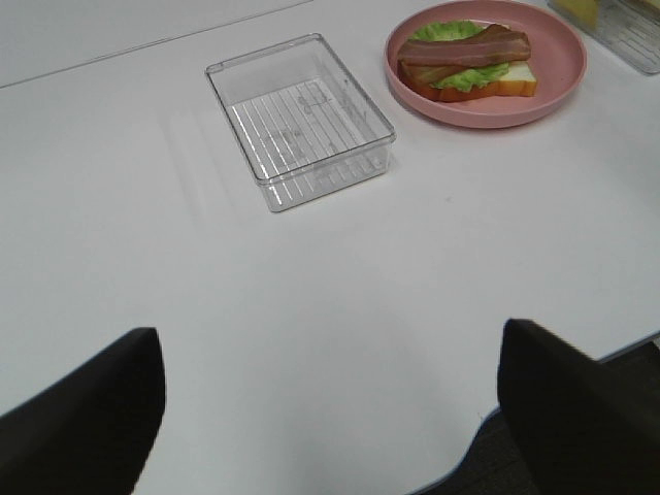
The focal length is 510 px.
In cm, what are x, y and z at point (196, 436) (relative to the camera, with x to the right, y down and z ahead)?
(-9.0, 14.4, 34.9)

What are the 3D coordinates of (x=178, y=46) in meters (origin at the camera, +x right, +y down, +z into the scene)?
(-0.191, -0.228, 0.655)

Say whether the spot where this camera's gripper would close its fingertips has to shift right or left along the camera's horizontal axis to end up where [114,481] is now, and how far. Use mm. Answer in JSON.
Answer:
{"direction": "left", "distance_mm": 39}

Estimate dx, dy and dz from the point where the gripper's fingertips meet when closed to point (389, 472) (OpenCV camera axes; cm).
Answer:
(3.9, 12.6, 20.5)

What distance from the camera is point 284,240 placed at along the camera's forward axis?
44.8 cm

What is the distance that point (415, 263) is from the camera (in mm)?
423

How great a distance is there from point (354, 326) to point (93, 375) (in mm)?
309

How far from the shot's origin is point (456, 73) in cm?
53.3

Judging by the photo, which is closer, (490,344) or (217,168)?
(490,344)

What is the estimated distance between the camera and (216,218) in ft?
1.54

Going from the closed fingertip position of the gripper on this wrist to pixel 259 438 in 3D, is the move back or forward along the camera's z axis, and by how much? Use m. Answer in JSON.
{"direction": "forward", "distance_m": 0.224}

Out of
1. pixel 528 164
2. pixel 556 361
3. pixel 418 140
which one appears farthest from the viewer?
pixel 418 140

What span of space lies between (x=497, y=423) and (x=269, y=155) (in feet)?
1.04

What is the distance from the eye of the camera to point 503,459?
1030 millimetres

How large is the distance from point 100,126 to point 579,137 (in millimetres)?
500

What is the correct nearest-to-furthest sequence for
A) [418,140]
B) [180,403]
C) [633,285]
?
[180,403] → [633,285] → [418,140]

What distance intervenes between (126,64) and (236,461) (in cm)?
50.4

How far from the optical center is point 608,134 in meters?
0.50

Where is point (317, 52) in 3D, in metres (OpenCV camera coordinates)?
(-0.012, -0.190, 0.562)

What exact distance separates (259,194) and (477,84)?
251 millimetres

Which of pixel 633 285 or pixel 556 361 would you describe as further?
pixel 633 285

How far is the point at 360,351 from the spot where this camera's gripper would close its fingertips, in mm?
266

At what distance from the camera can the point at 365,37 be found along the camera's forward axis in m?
0.64

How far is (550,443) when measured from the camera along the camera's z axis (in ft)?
0.32

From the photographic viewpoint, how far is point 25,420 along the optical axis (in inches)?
3.11

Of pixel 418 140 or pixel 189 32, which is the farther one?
pixel 189 32

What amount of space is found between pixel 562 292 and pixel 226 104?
390 millimetres
